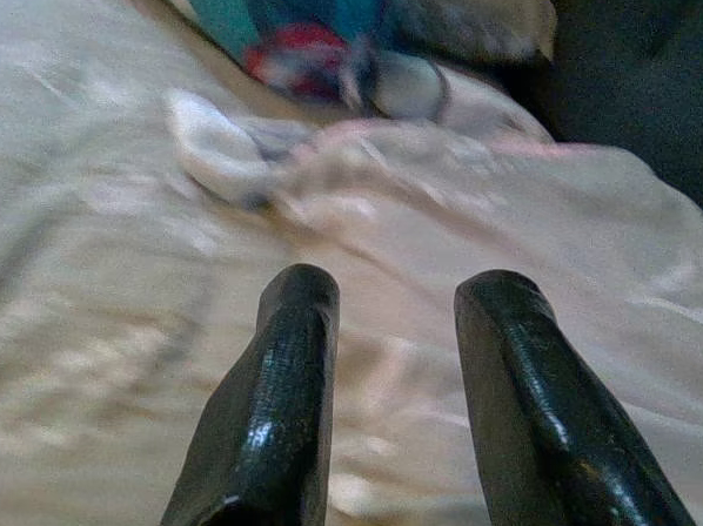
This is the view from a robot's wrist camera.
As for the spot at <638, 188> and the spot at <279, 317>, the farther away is the spot at <638, 188>.
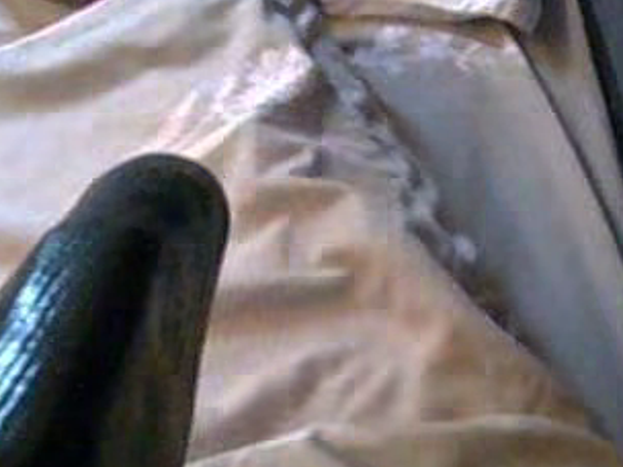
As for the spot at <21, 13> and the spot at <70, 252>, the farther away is the spot at <21, 13>.
